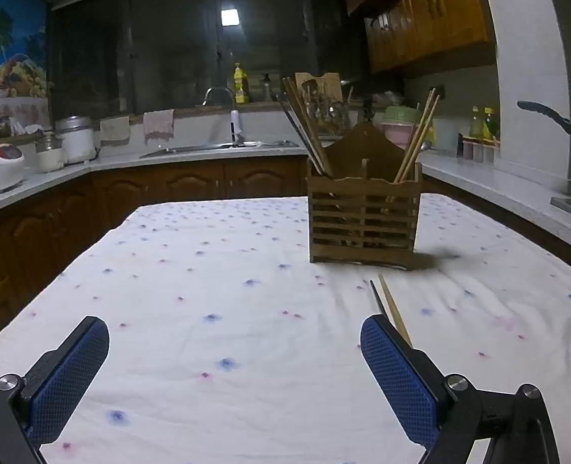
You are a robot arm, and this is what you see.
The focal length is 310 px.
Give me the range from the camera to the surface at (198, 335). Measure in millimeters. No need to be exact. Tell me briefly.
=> The depth is 263 mm.
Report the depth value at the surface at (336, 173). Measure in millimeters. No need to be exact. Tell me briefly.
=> Its depth is about 422 mm.
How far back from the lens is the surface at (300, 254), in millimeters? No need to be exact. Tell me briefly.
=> The depth is 438 mm.
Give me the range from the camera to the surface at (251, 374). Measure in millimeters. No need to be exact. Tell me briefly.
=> 221 mm.
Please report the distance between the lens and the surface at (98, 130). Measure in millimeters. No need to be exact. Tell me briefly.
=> About 1723 mm.
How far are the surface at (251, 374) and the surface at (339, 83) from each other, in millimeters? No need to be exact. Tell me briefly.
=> 1832 mm
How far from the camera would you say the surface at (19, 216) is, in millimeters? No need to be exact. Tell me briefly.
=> Its depth is about 805 mm.
